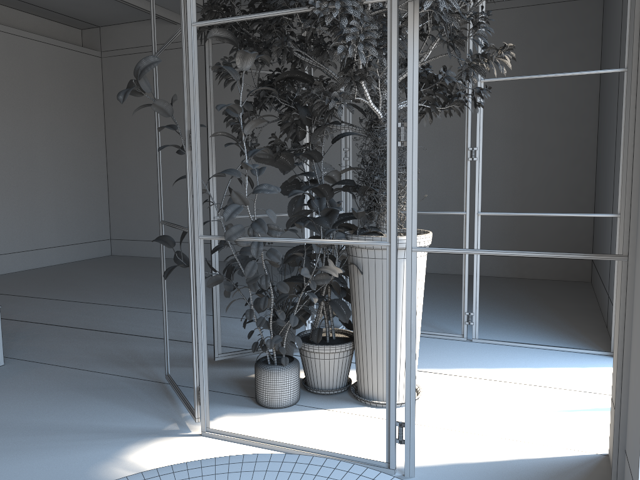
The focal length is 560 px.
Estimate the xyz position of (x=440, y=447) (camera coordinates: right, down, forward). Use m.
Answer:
(0.65, 1.12, 3.00)

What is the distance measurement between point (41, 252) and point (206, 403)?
7515 mm

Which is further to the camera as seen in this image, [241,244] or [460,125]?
[460,125]

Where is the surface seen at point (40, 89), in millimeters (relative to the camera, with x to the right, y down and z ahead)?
(-4669, -2507, 9281)

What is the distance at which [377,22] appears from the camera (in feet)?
8.75

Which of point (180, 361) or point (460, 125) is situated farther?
point (460, 125)

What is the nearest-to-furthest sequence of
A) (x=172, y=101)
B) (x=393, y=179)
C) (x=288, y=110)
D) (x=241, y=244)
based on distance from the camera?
1. (x=393, y=179)
2. (x=241, y=244)
3. (x=172, y=101)
4. (x=288, y=110)

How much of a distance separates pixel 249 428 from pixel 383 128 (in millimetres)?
1985

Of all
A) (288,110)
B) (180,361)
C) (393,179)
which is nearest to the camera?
(393,179)

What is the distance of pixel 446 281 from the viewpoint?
7826 millimetres

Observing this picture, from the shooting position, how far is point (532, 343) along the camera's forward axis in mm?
4842

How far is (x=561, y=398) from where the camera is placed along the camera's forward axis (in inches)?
143

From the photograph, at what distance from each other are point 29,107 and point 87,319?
4.99 m

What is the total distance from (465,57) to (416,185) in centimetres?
614

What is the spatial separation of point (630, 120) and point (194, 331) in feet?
7.75

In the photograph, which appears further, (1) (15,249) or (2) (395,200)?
(1) (15,249)

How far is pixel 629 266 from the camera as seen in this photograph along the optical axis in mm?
2233

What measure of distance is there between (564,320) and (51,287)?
6.48m

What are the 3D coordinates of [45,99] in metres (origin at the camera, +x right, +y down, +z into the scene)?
(-4.63, -2.36, 9.38)

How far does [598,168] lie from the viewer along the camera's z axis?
7115mm

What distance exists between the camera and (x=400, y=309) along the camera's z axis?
136 inches

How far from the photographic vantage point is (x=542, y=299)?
6567 millimetres

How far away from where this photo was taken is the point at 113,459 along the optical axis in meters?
2.89
